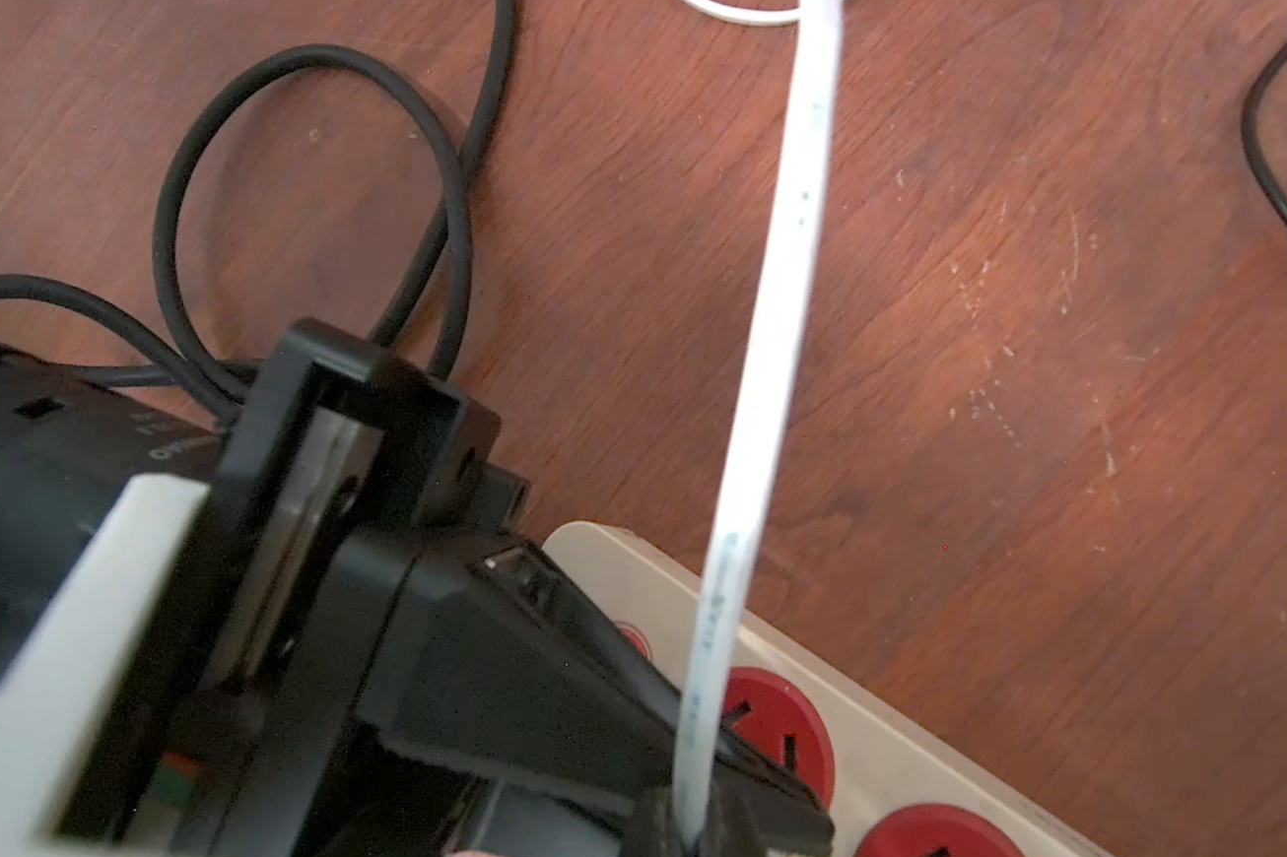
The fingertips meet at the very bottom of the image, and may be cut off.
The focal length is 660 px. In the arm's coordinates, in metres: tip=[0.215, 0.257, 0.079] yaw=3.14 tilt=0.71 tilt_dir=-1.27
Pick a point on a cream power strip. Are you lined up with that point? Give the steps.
Cream power strip: at (1053, 854)
Where the gripper would land if lowered straight down: (759, 755)
Gap right in the image: about 0.057 m
Gap up in the image: about -0.014 m
Image right, in the arm's axes = (cos(yaw), sin(yaw)) = (cos(3.14), sin(3.14)) = (-1.000, 0.002)
Image up, in the arm's axes = (-sin(yaw), cos(yaw)) = (-0.002, -1.000)
Move = gap right * image right + gap up * image up = 0.057 * (-1.000, 0.002) + (-0.014) * (-0.002, -1.000) = (-0.057, 0.014) m
New position = tip + move = (0.215, 0.257) + (-0.057, 0.014) = (0.158, 0.271) m
Distance to move = sqrt((-0.057)^2 + 0.014^2) = 0.059 m
Lined up (within 0.02 m)? 0.059 >= 0.02, so no
